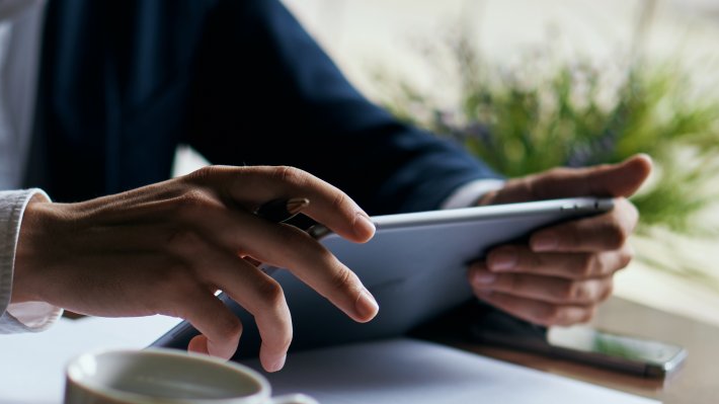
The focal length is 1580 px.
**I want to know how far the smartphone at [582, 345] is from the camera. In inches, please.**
35.9

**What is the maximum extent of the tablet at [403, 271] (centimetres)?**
24.8

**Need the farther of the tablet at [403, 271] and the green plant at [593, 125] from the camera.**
green plant

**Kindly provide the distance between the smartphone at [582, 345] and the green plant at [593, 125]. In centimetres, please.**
39.9

